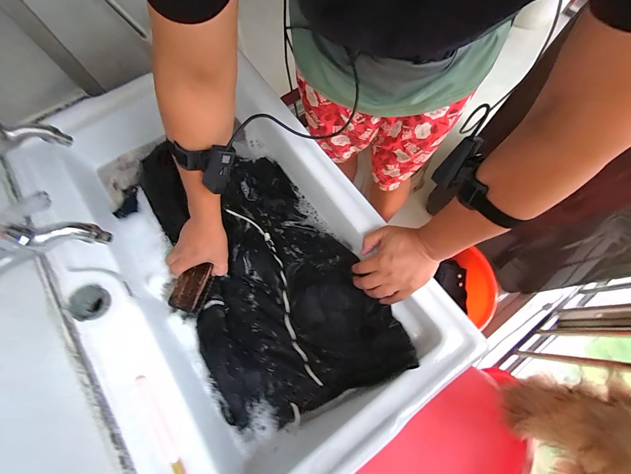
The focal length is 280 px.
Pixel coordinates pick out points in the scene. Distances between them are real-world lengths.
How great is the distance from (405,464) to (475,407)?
16.1cm

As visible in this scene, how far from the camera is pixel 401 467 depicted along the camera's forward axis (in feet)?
1.465

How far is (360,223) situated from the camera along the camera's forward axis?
1.627 feet

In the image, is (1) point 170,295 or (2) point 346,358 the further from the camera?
(1) point 170,295

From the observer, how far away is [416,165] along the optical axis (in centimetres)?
73.4

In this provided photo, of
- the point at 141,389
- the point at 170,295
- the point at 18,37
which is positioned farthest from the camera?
the point at 18,37

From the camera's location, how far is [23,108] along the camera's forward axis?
2.391 feet

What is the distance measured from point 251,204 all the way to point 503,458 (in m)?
0.601

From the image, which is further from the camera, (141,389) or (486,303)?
(486,303)

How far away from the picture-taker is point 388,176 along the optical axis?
768mm

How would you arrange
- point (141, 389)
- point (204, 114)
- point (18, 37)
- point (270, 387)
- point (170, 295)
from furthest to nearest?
point (18, 37)
point (170, 295)
point (270, 387)
point (141, 389)
point (204, 114)

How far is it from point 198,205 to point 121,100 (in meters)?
0.346

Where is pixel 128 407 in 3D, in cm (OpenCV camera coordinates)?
(-26.3, 23.9, 39.1)

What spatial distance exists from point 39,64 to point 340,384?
1089 millimetres

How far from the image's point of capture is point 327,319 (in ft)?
1.666

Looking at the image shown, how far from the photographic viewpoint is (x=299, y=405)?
47.7 centimetres

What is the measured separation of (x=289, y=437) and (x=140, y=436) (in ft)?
0.732

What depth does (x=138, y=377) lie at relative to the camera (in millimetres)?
413

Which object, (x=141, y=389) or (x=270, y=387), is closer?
(x=141, y=389)

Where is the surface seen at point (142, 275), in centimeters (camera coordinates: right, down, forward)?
(-32.4, 7.1, 52.1)

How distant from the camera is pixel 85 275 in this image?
45.0 centimetres

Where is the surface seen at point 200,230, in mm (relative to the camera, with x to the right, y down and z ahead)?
(-205, -12, 498)

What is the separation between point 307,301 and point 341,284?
0.071 m
